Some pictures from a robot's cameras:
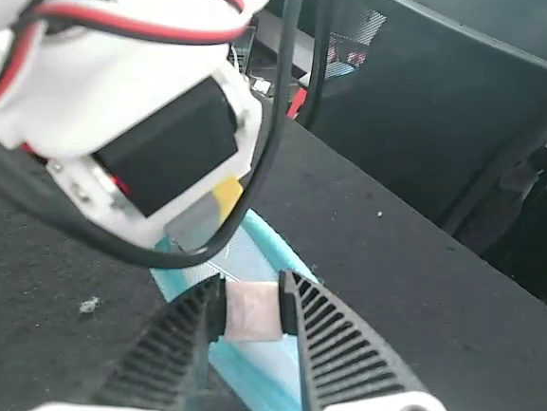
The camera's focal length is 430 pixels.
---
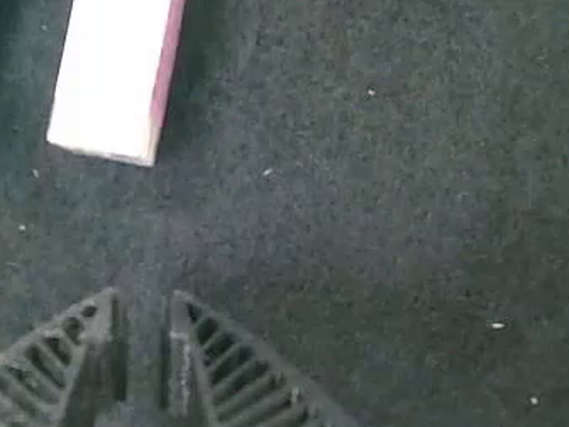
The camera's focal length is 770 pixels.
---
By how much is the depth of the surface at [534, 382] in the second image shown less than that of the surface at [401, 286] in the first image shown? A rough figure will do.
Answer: 223 mm
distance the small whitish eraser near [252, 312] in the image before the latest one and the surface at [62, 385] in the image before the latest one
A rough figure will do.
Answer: Approximately 171 mm
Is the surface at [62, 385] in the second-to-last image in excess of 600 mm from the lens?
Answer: No
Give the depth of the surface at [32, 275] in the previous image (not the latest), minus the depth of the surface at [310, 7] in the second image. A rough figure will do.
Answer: 140 mm
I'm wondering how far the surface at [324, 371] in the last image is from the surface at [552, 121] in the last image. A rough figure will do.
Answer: Approximately 63 mm
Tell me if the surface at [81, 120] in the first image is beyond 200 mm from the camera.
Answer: No
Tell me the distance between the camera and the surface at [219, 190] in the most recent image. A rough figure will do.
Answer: Approximately 145 mm
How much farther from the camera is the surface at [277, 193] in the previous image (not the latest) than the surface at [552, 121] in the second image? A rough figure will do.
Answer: 274 mm
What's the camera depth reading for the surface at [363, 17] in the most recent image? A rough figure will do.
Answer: Approximately 148 mm
